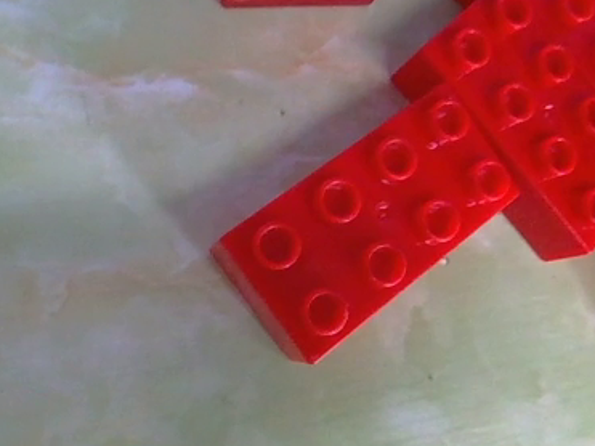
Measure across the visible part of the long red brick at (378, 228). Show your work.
True span ≈ 3.1 cm
Endpoints: (328, 162), (416, 279)
Span in the image = √((416 - 328)² + (279 - 162)²) = 146 px
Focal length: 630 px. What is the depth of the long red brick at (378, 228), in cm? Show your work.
Distance = focal length · true span / span in the image = 630 · 3.1 / 146 = 13.4 cm
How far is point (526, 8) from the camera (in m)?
0.15
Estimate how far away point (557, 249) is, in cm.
15.9
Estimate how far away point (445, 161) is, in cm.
14.0
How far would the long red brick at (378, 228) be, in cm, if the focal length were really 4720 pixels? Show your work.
Distance = focal length · true span / span in the image = 4720 · 3.1 / 146 = 100.2 cm
